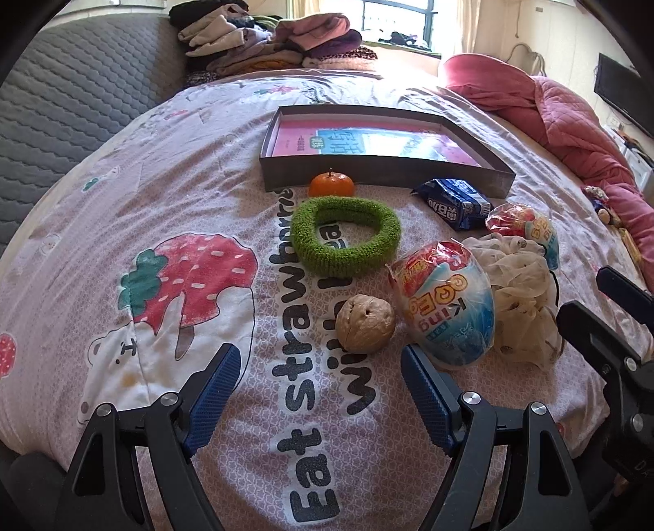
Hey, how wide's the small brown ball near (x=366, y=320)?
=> 3.1 centimeters.
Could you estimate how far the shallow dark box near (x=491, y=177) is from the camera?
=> 23.0 centimeters.
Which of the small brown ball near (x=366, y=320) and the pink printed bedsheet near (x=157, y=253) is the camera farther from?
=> The pink printed bedsheet.
